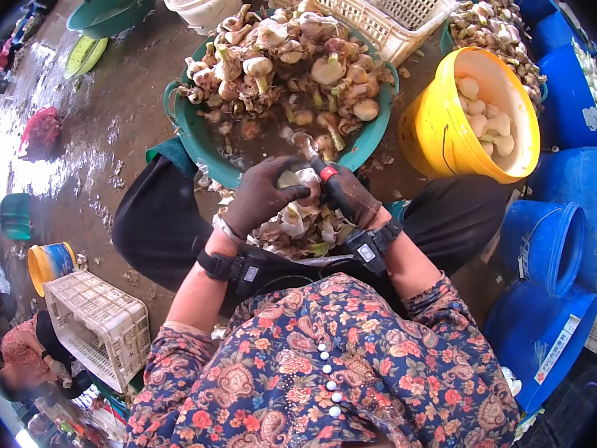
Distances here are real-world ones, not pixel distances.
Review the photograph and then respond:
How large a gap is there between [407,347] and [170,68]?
103.9cm

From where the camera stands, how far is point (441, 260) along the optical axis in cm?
33.5

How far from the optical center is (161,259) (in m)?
0.322

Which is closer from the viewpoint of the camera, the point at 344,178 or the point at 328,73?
the point at 344,178

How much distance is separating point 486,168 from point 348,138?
0.344m

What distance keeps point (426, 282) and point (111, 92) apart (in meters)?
1.314

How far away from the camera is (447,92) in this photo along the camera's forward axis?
1.003 feet

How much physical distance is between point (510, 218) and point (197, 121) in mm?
950

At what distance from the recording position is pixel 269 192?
0.308m

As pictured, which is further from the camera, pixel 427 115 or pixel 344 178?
pixel 427 115

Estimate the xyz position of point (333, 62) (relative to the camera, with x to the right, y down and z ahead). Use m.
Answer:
(0.073, -0.328, 0.381)

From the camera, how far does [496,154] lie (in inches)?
16.28

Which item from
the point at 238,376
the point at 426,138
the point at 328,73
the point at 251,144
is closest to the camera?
the point at 238,376

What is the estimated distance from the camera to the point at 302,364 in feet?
0.585

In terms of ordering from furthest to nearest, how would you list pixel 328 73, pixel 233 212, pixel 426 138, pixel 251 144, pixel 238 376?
pixel 251 144 → pixel 426 138 → pixel 328 73 → pixel 233 212 → pixel 238 376

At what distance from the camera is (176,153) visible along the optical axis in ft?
1.558

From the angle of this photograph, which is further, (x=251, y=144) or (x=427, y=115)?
(x=251, y=144)

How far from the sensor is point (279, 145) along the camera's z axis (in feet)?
1.841

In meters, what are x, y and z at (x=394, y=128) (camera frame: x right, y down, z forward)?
(0.296, -0.294, 0.624)

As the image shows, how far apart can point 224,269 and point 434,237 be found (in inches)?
13.25

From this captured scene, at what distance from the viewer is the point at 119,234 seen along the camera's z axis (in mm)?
310

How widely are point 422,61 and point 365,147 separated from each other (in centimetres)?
51.6

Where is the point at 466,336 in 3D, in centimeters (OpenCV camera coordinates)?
(19.9, 13.1, 19.3)
